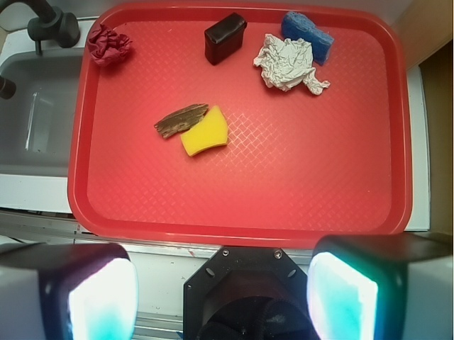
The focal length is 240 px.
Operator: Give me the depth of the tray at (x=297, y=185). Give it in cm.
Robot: 28.3 centimeters.
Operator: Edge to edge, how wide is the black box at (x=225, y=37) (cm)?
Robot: 5.7 centimeters.
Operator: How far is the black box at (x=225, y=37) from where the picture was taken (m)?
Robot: 0.261 meters.
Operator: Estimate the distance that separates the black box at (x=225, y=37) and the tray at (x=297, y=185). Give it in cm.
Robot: 19.2 centimeters.
